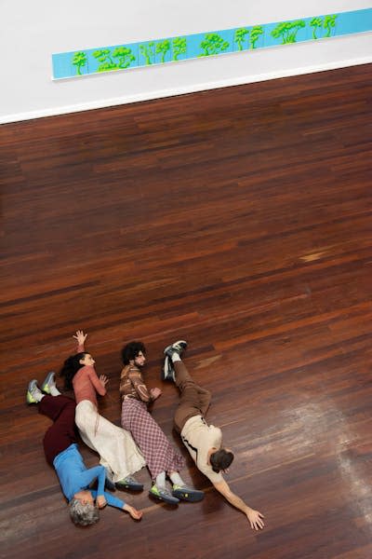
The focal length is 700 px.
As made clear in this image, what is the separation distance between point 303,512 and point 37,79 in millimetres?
3941

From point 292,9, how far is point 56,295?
10.8 ft

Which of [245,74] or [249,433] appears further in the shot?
[245,74]

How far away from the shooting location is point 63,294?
4449 millimetres

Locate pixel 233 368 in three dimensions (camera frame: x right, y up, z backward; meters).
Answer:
(0.28, -0.51, -4.02)

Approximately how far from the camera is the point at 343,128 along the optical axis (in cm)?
575

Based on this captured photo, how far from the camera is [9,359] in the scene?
4.08 meters

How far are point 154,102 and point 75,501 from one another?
3.73m

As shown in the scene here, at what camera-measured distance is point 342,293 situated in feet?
14.5

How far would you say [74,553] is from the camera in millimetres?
3244

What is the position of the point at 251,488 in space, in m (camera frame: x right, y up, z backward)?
(0.33, -1.04, -3.48)

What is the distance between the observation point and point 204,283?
450 cm

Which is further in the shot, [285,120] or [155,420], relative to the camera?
[285,120]

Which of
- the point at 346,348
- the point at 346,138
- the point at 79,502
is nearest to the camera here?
the point at 79,502

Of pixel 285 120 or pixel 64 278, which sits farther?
pixel 285 120

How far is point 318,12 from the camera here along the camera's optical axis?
6000 millimetres

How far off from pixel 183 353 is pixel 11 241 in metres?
1.54

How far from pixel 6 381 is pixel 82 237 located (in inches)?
49.9

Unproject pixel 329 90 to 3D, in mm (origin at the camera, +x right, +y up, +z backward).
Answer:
(1272, 1667, -6164)

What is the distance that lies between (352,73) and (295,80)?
1.83 feet

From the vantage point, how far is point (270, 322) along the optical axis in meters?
4.25

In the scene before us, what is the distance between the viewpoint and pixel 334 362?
4023mm

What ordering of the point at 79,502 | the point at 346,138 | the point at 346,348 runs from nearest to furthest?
the point at 79,502 → the point at 346,348 → the point at 346,138
